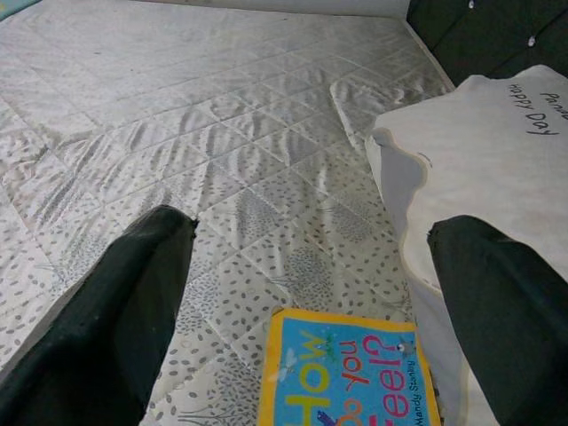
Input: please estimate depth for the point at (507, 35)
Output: The point at (507, 35) is at a depth of 709mm.
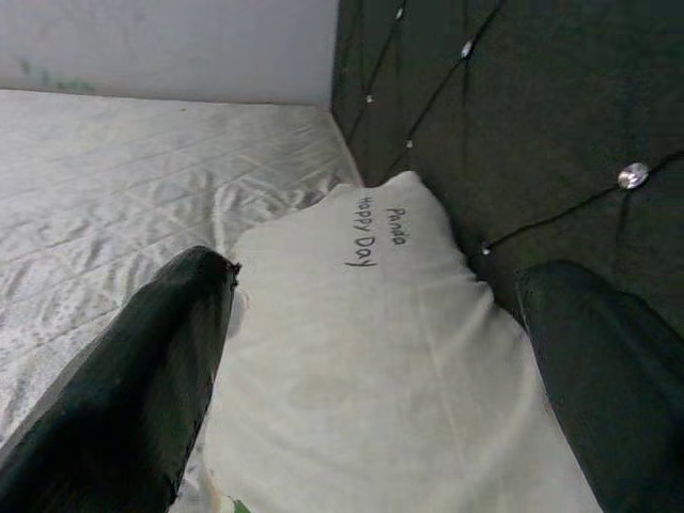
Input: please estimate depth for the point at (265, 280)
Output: The point at (265, 280) is at a depth of 472mm.
